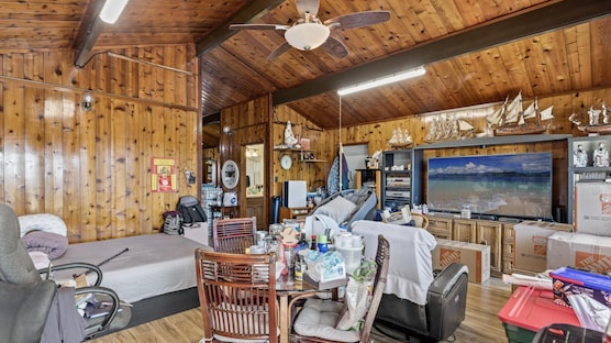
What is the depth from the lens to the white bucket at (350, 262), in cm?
200.4
